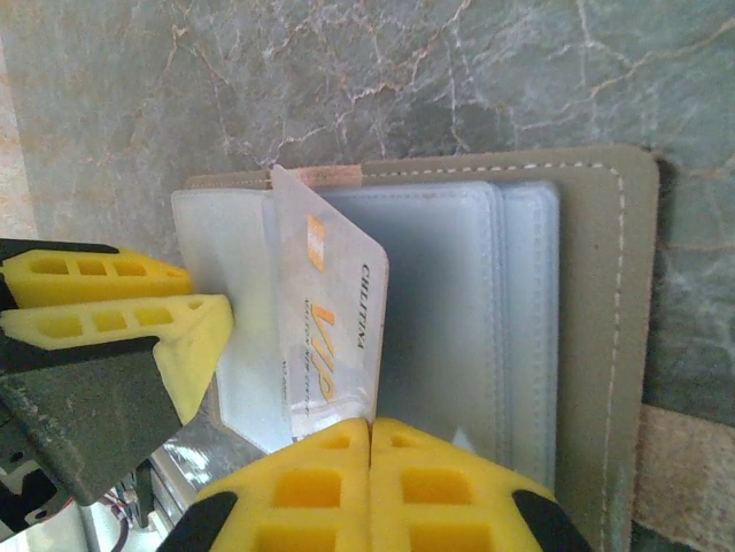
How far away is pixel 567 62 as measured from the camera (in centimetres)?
7.1

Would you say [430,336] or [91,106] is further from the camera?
[91,106]

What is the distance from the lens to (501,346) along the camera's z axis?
0.245 feet

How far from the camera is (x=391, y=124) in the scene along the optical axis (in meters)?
0.101

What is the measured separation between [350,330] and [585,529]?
5.8 centimetres

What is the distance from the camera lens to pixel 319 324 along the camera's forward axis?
100 millimetres

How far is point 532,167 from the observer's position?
0.260 ft

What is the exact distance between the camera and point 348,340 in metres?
0.092

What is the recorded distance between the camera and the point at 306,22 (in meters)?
0.115

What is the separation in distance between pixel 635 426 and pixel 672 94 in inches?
2.04

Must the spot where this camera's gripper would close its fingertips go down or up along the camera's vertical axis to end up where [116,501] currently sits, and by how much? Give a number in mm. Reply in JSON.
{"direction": "down", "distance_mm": 174}

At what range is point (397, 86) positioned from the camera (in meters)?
0.097

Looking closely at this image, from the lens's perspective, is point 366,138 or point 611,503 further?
point 366,138

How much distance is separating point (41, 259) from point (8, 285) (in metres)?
0.016

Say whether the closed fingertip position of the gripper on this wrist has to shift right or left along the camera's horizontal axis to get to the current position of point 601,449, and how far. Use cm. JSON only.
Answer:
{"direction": "right", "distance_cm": 4.0}

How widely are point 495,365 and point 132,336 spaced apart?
0.324ft

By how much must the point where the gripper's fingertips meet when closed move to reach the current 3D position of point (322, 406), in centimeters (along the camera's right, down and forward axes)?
(-1.2, -0.3, 1.5)

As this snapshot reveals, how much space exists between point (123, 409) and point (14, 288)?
0.163 feet

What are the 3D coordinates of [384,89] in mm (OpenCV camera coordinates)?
(3, -41, 100)

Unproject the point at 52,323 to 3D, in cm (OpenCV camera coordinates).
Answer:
(-8.5, 1.4, 11.8)

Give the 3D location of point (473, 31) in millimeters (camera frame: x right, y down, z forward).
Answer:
(19, -44, 82)

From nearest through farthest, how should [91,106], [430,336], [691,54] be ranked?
[691,54] < [430,336] < [91,106]

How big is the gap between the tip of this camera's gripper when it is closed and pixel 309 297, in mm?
34

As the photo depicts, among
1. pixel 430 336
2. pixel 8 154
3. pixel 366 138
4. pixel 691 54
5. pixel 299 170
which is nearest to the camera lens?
pixel 691 54

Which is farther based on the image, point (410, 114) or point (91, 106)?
point (91, 106)

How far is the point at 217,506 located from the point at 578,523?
2.64 inches

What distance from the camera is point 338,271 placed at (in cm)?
9.0
